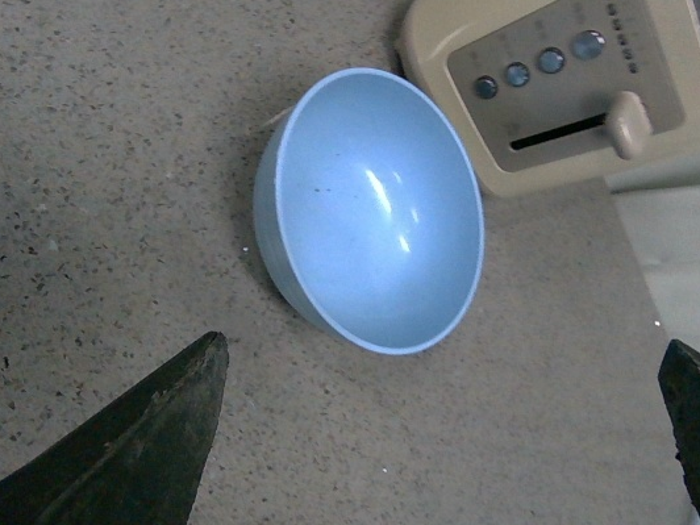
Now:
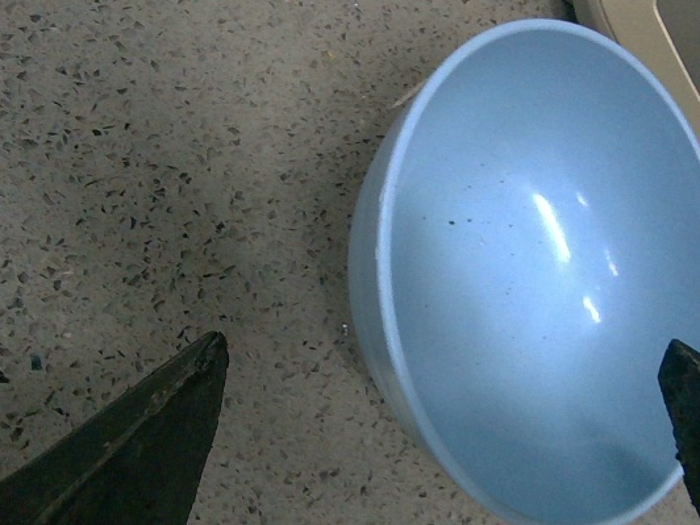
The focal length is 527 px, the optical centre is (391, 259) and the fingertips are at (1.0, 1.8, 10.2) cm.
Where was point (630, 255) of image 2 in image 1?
[427, 214]
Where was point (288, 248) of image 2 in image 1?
[211, 194]
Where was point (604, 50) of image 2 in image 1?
[405, 92]
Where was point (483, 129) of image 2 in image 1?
[336, 132]
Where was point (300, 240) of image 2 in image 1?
[218, 190]
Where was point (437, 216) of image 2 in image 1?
[308, 185]
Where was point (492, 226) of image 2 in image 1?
[343, 195]
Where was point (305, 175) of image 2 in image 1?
[223, 149]
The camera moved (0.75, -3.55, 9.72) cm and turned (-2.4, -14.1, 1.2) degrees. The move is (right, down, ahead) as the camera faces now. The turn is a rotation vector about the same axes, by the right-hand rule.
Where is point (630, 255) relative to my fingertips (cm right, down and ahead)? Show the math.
In image 1: (427, 214)
Lens distortion: small
Without the rotation = (427, 214) rotated by (2.4, 14.1, -1.2) degrees = (562, 187)
Parallax in x = 562 - 630 = -68 px
Pixels from centre = 562 - 391 = 171 px
Depth = (focal length × move right - pixels from centre × move ahead) / parallax = (527 × 0.75 - 171 × 9.72) / (-68) = (395.25 - 1662.12) / (-68) = -1266.87 / (-68) = 18.6 cm
Right of the camera = (x - centre x) × depth / focal length = (630 - 391) × 18.6 / 527 = 8.4 cm
Down from the camera = (y - centre y) × depth / focal length = (255 - 259) × 18.6 / 527 = -0.1 cm
Offset = (right, down, depth) - fingertips = (8.4, -0.1, 18.6) - (1.0, 1.8, 10.2) = (7.4, -1.9, 8.4) cm
Between the fingers? no
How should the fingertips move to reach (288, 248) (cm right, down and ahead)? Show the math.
In image 1: (211, 194)
Lens distortion: small
Without the rotation = (211, 194) rotated by (2.4, 14.1, -1.2) degrees = (345, 178)
Parallax in y = 178 - 248 = -70 px
Pixels from centre = 178 - 259 = -81 px
Depth = (focal length × move down - pixels from centre × move ahead) / parallax = (527 × (-3.55) - (-81) × 9.72) / (-70) = (-1870.85 - (-787.32)) / (-70) = -1083.53 / (-70) = 15.5 cm
Right of the camera = (x - centre x) × depth / focal length = (288 - 391) × 15.5 / 527 = -3.0 cm
Down from the camera = (y - centre y) × depth / focal length = (248 - 259) × 15.5 / 527 = -0.3 cm
Offset = (right, down, depth) - fingertips = (-3.0, -0.3, 15.5) - (1.0, 1.8, 10.2) = (-4.0, -2.1, 5.3) cm
Between the fingers? no
